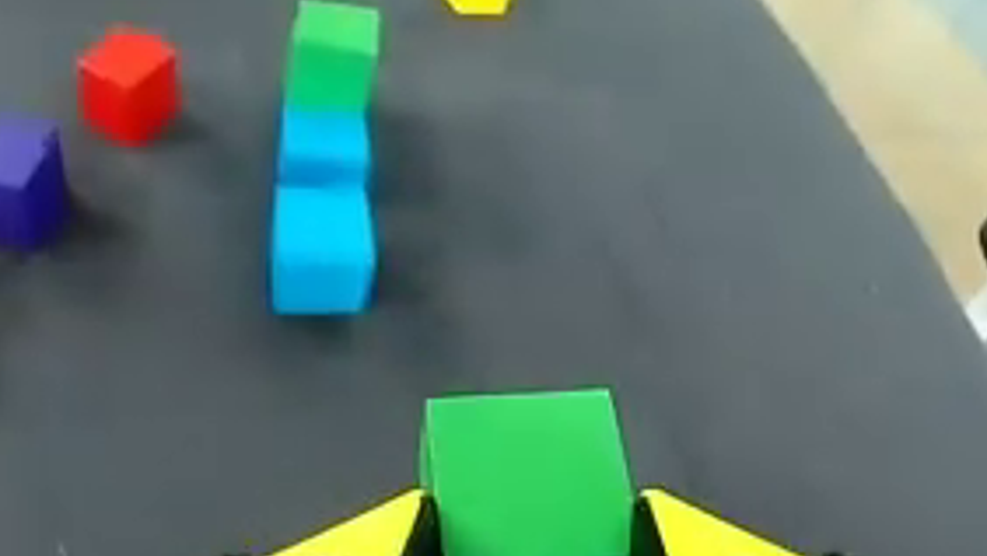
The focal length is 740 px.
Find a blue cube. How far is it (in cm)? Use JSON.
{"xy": [323, 225], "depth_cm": 22.3}
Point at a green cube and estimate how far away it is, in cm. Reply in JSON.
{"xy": [341, 33], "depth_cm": 24.5}
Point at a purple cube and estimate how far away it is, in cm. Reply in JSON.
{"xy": [15, 169], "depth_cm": 19.0}
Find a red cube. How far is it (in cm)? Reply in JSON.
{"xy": [131, 75], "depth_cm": 23.7}
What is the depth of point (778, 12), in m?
2.810
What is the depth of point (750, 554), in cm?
8.2
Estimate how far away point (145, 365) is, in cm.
19.9
